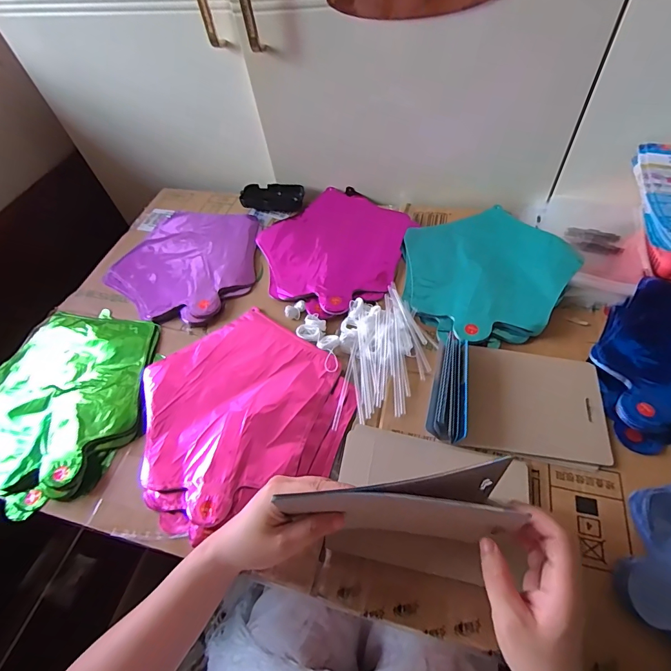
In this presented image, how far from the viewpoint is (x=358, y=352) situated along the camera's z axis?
0.477m

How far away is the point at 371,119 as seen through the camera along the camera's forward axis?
63.1cm

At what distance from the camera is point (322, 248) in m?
0.604

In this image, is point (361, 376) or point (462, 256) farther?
point (462, 256)

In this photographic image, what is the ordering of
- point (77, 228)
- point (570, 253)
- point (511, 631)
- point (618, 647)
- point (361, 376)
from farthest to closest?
point (77, 228), point (570, 253), point (361, 376), point (618, 647), point (511, 631)

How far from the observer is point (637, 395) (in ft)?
1.337

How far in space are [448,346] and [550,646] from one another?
0.273 metres

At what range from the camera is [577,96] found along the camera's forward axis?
560mm

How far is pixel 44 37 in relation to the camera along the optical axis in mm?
715

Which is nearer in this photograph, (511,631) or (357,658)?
(511,631)

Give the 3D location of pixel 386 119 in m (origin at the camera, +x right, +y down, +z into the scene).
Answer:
(0.082, -0.348, 0.630)

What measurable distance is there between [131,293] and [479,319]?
51.7cm

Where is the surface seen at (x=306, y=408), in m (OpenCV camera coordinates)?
(-0.033, 0.084, 0.447)

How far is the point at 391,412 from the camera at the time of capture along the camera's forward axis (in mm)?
444

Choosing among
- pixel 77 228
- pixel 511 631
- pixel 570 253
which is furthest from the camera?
pixel 77 228

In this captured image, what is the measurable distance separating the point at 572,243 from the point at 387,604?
517mm

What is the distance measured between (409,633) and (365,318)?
0.368m

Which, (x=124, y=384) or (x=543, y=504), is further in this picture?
(x=124, y=384)

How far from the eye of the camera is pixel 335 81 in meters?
0.593

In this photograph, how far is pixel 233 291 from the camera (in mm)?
584

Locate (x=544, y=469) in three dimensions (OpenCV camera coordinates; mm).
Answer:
(211, 135, 395)

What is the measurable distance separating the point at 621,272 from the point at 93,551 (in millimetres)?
1585

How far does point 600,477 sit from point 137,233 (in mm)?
775
